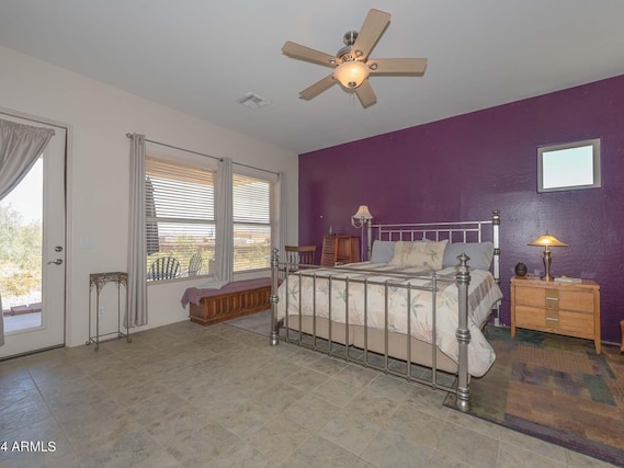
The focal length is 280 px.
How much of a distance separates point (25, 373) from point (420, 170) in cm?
495

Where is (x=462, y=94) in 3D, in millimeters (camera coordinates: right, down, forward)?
(1836, -1692, 3262)

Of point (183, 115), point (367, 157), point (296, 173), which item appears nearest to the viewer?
point (183, 115)

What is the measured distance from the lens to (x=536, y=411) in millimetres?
1723

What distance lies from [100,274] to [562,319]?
4.95m

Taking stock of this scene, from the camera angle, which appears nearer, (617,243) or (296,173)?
(617,243)

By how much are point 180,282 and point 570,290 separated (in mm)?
4650

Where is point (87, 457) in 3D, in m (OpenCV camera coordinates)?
(-1.17, 1.17, 1.52)

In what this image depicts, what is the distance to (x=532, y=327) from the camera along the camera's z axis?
287 centimetres

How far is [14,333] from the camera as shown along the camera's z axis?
282cm

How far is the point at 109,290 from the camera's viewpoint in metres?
3.36

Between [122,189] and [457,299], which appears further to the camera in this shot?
[122,189]

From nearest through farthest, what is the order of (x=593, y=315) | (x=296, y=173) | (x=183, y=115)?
(x=593, y=315) < (x=183, y=115) < (x=296, y=173)

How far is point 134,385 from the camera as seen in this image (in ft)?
7.34

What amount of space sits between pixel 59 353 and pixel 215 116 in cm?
331

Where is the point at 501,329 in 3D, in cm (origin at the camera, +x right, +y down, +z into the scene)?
(236, 118, 330)

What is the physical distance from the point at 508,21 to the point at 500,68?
0.71m

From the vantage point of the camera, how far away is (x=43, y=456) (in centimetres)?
155

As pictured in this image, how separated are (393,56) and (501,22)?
0.88 m

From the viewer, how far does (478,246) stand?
3280 mm

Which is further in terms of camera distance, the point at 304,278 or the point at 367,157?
the point at 367,157

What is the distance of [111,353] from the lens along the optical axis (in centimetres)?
288

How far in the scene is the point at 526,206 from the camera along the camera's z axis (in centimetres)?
329
